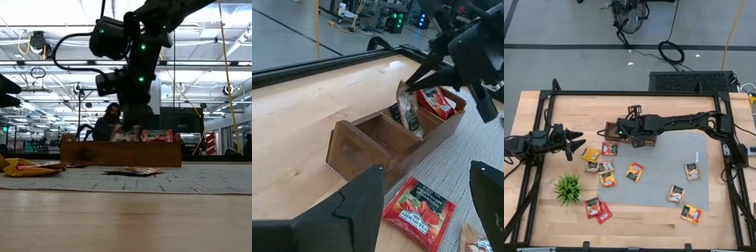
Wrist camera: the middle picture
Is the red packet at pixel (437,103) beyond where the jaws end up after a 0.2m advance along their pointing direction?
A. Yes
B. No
A
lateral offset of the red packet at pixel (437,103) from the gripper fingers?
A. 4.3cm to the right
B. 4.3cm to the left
A
